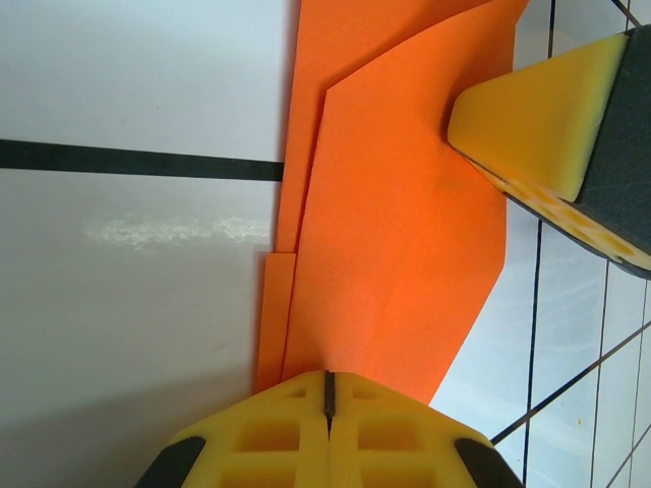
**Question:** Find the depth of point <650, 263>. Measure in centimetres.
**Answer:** about 9.4 centimetres

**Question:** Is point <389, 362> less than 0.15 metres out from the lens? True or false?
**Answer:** true

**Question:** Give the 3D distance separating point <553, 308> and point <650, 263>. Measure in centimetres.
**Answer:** about 10.2 centimetres

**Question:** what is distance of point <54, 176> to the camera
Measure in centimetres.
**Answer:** about 5.9 centimetres

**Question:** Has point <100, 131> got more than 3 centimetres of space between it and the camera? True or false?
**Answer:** true

